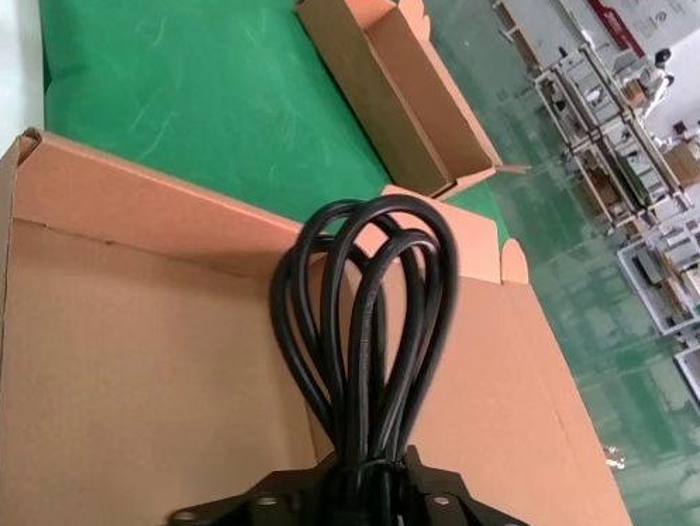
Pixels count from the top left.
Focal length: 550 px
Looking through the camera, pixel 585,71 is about 568 cm away.
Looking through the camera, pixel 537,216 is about 366 cm away.
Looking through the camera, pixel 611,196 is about 519 cm away.
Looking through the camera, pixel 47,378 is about 21 cm away.
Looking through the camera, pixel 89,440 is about 22 cm away.
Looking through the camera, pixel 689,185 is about 473 cm away.
